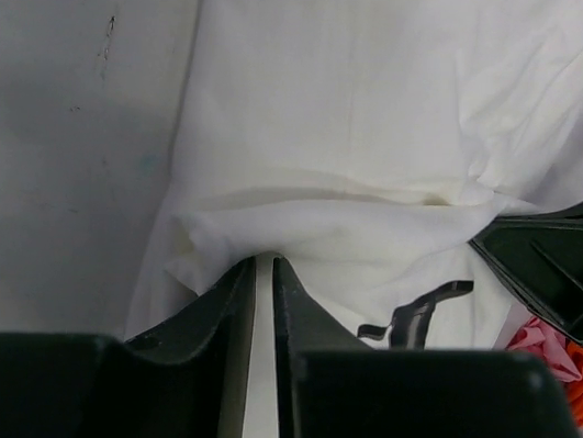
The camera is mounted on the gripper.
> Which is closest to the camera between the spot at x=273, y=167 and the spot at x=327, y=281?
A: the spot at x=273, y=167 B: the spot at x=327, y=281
A
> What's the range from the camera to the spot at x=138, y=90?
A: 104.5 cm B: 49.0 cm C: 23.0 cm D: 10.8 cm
D
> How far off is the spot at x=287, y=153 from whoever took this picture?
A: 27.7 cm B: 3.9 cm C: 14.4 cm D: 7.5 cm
C
